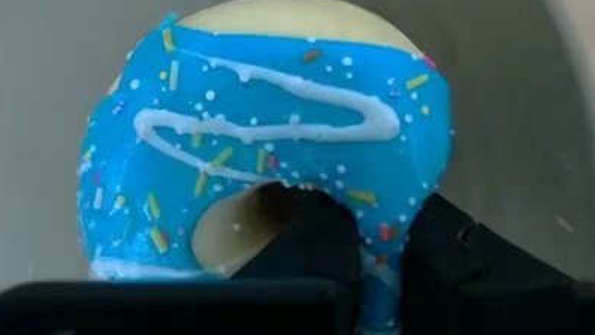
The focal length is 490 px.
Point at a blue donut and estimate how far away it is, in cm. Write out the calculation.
Position in the image: (263, 148)
Edge pixels: (86, 133), (415, 213)
Apparent size = √((415 - 86)² + (213 - 133)²) = 339 px
Physical size ≈ 6.0 cm
Depth = focal length · physical size / apparent size = 490 · 6.0 / 339 = 8.7 cm
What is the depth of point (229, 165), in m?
0.08
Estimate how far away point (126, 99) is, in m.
0.08
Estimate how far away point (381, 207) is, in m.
0.08
